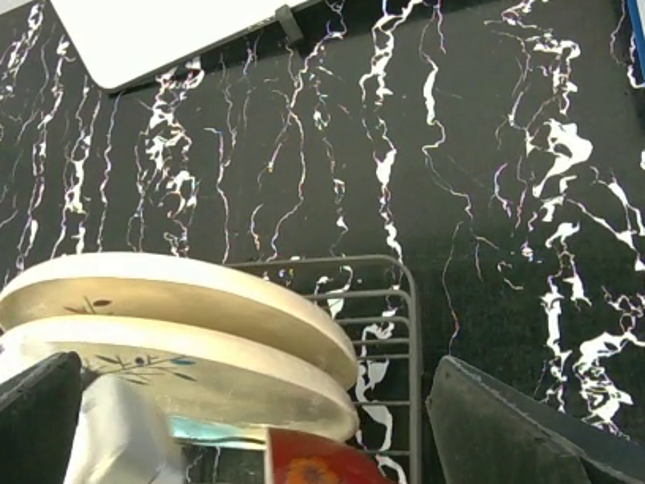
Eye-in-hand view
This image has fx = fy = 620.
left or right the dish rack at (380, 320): right
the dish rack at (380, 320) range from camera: 43.3 cm
